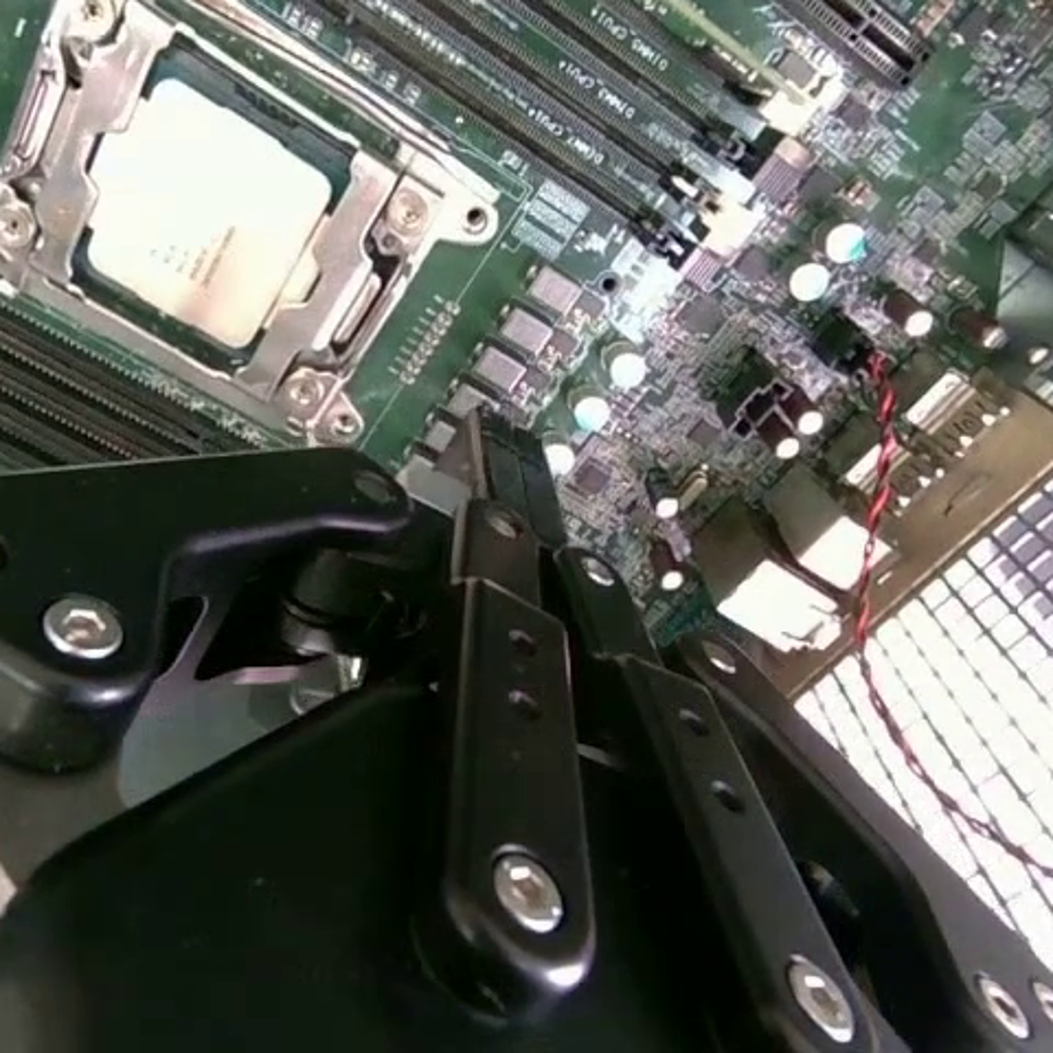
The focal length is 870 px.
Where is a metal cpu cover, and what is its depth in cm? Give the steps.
Location: (281, 268)
Endpoints: (24, 86), (392, 309)
Apparent size = √((392 − 24)² + (309 − 86)²) = 430 px
Real size ≈ 8.3 cm
Depth = focal length × real size ÷ apparent size = 870 × 8.3 ÷ 430 = 16.8 cm
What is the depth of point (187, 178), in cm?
17.2
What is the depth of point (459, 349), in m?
0.196
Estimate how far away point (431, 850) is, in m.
0.067
